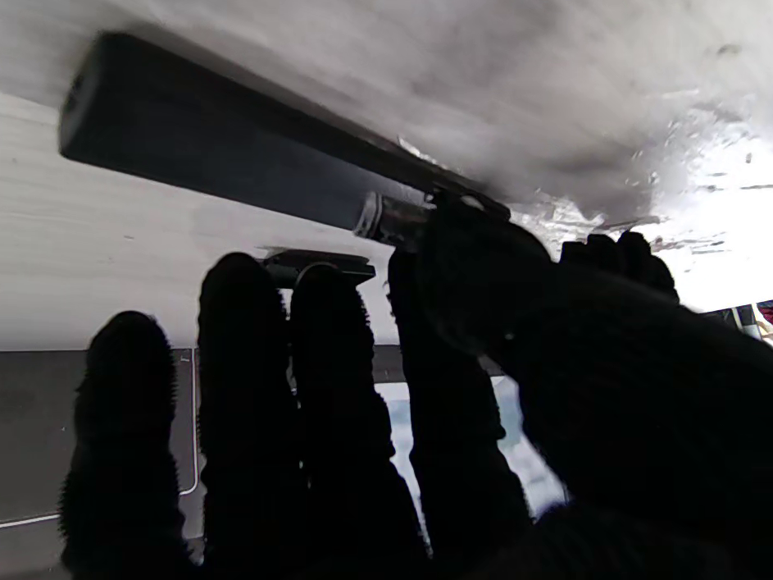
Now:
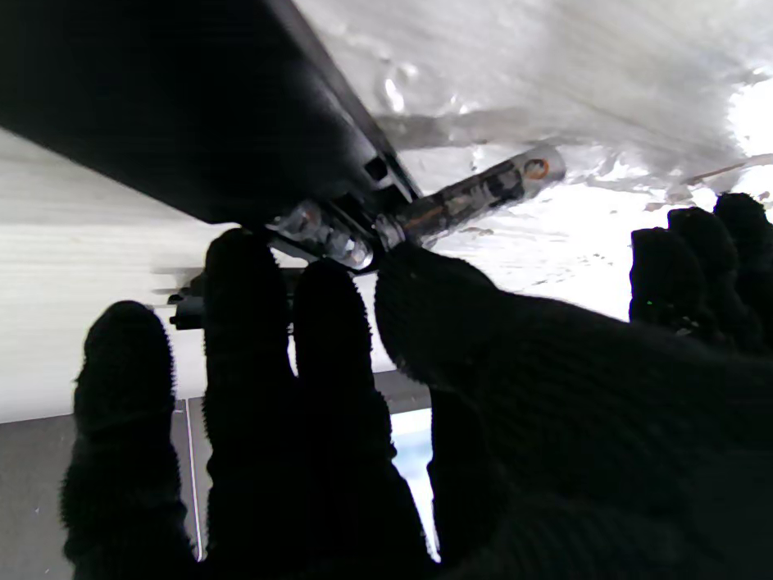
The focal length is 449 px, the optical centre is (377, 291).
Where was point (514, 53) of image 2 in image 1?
[505, 153]
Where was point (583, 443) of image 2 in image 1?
on the gripper
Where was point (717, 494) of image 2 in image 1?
on the gripper
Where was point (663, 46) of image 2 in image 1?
[583, 155]
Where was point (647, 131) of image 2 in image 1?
[579, 190]
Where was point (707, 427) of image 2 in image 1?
on the gripper
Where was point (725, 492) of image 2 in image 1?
on the gripper
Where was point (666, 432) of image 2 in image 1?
on the gripper
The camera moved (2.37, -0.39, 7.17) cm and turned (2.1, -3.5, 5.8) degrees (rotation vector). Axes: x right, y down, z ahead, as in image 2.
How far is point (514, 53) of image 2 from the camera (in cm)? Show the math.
Same point in image 1: (505, 153)
Lens distortion: small
Without the rotation = (505, 153) rotated by (-2.1, 3.5, -5.8) degrees = (520, 155)
Shift in y = 155 − 53 = 102 px
Pixels from centre = 155 − 291 = -136 px
Depth = (focal length × move down − pixels from centre × move ahead) ÷ shift = (449 × (-0.39) − (-136) × 7.17) ÷ 102 = (-175.11 − (-975.12)) ÷ 102 = 800.01 ÷ 102 = 7.8 cm
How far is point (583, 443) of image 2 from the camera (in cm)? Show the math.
Same point in image 1: it moves with the camera, so can't triangulate
Depth by eye ≈ 5.0 cm
